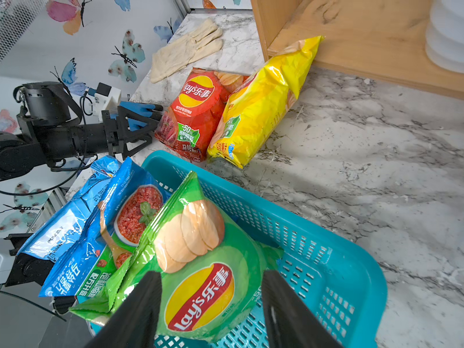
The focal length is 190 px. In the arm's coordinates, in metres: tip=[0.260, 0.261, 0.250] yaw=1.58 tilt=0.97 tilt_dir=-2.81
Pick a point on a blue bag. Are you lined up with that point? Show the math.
Blue bag: at (71, 277)
Where the gripper would land if it went straight down: (274, 276)
Offset right in the image ~ -0.176 m
Offset up in the image ~ -0.002 m
Image right, in the arm's axes = (cos(yaw), sin(yaw)) = (cos(1.58), sin(1.58)) = (-0.009, 1.000)
Image up, in the arm's axes = (-sin(yaw), cos(yaw)) = (-1.000, -0.009)
Move = offset right * image right + offset up * image up = -0.176 * (-0.009, 1.000) + (-0.002) * (-1.000, -0.009) = (0.004, -0.176) m
New position = tip + move = (0.260, 0.261) + (0.004, -0.176) = (0.264, 0.085) m
Distance to move = sqrt(0.004**2 + (-0.176)**2) = 0.176 m
Lined up (within 0.02 m)? 0.176 >= 0.02, so no
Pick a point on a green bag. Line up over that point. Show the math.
Green bag: at (197, 289)
Where the gripper would land if it went straight down: (274, 276)
Offset right in the image ~ -0.044 m
Offset up in the image ~ -0.009 m
Image right, in the arm's axes = (cos(yaw), sin(yaw)) = (cos(1.58), sin(1.58)) = (-0.009, 1.000)
Image up, in the arm's axes = (-sin(yaw), cos(yaw)) = (-1.000, -0.009)
Move = offset right * image right + offset up * image up = -0.044 * (-0.009, 1.000) + (-0.009) * (-1.000, -0.009) = (0.009, -0.044) m
New position = tip + move = (0.260, 0.261) + (0.009, -0.044) = (0.269, 0.217) m
Distance to move = sqrt(0.009**2 + (-0.044)**2) = 0.045 m
Lined up to begin with (within 0.02 m)? 0.045 >= 0.02, so no
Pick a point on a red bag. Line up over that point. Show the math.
Red bag: at (194, 111)
Where the gripper would land if it went straight down: (274, 276)
Offset right in the image ~ -0.105 m
Offset up in the image ~ 0.271 m
Image right, in the arm's axes = (cos(yaw), sin(yaw)) = (cos(1.58), sin(1.58)) = (-0.009, 1.000)
Image up, in the arm's axes = (-sin(yaw), cos(yaw)) = (-1.000, -0.009)
Move = offset right * image right + offset up * image up = -0.105 * (-0.009, 1.000) + 0.271 * (-1.000, -0.009) = (-0.270, -0.107) m
New position = tip + move = (0.260, 0.261) + (-0.270, -0.107) = (-0.010, 0.154) m
Distance to move = sqrt((-0.270)**2 + (-0.107)**2) = 0.290 m
Lined up to begin with (within 0.02 m)? 0.290 >= 0.02, so no
